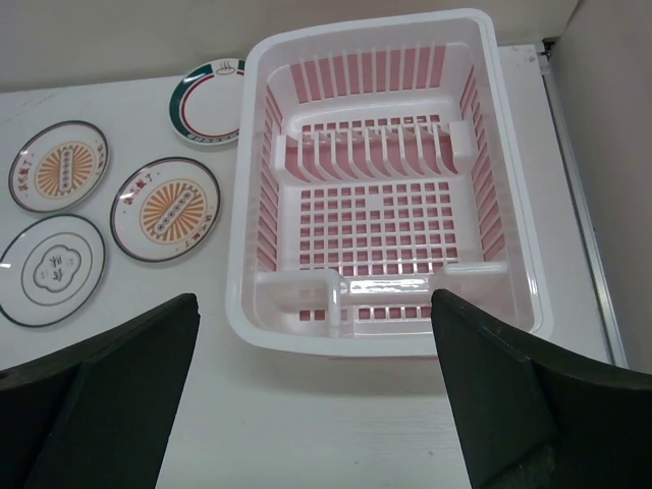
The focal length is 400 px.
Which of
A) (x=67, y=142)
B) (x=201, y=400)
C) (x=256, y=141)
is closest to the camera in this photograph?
(x=256, y=141)

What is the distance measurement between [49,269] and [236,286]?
0.393 metres

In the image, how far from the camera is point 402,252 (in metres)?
0.546

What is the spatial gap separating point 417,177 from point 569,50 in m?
0.352

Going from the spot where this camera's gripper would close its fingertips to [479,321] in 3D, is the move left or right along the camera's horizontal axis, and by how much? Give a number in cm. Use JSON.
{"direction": "right", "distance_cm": 4.6}

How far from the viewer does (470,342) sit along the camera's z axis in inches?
4.23

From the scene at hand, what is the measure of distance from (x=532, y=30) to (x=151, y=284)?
0.734 m

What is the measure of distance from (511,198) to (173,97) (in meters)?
0.576

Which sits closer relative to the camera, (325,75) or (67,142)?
(325,75)

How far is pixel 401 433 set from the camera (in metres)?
0.483

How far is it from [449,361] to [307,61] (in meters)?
0.527

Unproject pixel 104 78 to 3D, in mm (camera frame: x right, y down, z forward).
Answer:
(-419, -316, 747)

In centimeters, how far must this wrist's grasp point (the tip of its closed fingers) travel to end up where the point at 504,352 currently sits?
7.6

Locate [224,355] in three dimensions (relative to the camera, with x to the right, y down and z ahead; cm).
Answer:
(-13.9, 14.5, 54.2)

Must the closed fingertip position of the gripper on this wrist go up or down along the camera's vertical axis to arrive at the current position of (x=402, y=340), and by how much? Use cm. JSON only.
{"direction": "down", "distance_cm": 6.8}

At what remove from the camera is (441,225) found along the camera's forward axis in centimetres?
55.2

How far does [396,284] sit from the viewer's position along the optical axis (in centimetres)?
50.5

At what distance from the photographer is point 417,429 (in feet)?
1.584

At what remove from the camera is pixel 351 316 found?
0.516 metres

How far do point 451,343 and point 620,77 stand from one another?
1.933ft

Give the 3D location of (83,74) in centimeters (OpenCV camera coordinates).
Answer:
(-45.4, -32.0, 73.7)

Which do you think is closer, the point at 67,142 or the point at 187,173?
the point at 187,173

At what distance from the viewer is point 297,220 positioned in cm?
57.9

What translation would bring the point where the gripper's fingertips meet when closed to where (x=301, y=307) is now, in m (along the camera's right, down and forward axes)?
(-0.029, 0.057, 0.367)

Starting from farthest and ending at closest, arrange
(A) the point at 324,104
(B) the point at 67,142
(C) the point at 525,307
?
(B) the point at 67,142 → (A) the point at 324,104 → (C) the point at 525,307

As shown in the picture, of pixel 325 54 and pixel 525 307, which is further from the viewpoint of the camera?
pixel 325 54

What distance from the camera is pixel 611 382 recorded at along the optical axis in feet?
0.204
